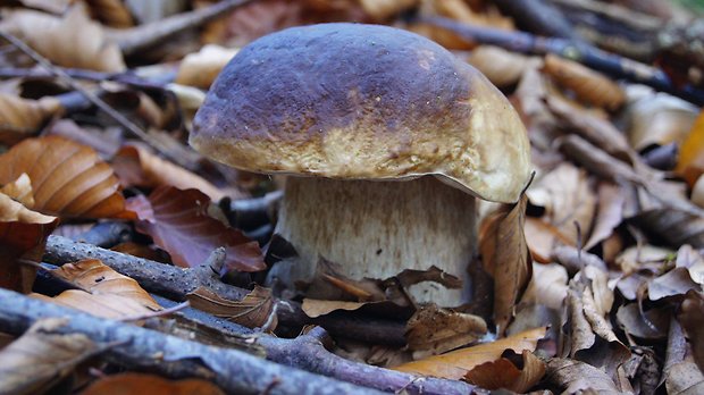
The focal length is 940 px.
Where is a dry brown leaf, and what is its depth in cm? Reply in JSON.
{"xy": [472, 355], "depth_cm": 30.1}
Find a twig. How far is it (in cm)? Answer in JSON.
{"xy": [204, 277], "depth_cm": 29.8}
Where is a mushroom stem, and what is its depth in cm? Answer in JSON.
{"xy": [379, 230], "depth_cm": 33.0}
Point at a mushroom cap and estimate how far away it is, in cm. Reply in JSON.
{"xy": [363, 111], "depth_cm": 28.9}
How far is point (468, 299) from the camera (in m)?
0.34
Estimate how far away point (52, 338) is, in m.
0.23
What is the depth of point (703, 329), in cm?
28.8
